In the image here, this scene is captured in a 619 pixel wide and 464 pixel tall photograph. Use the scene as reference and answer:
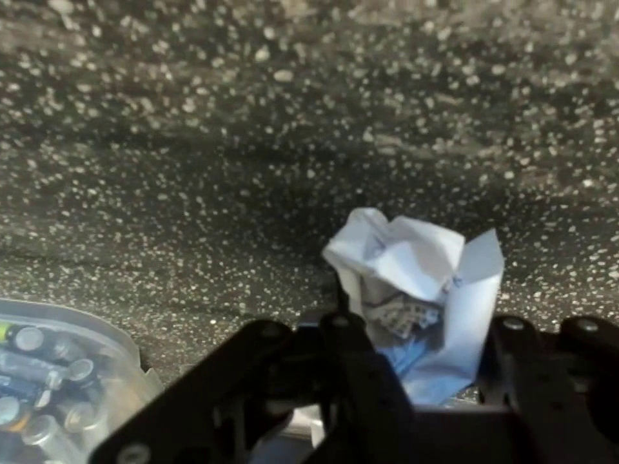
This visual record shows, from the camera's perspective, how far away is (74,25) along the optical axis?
0.326 ft

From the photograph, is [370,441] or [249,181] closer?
[370,441]

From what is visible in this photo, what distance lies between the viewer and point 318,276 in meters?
0.181

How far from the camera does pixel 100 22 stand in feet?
0.323

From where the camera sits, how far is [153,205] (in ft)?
0.498

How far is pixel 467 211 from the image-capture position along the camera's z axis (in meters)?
0.141

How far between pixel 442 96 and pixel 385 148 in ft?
0.066

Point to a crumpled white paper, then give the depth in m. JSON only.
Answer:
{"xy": [414, 258], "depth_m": 0.133}

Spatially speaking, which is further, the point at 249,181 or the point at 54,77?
the point at 249,181

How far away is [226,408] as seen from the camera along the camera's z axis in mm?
96

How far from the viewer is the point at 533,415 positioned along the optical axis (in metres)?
0.084

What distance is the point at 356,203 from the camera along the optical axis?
143 mm

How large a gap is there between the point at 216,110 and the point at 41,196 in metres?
0.076

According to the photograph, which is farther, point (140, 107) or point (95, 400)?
point (95, 400)

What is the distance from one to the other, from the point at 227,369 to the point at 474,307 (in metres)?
0.065

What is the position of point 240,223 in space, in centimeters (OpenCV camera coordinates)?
(-2.3, -0.3, 15.6)

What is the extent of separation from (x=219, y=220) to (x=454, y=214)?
0.244ft

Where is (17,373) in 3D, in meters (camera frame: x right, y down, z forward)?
(-0.129, 0.063, 0.205)
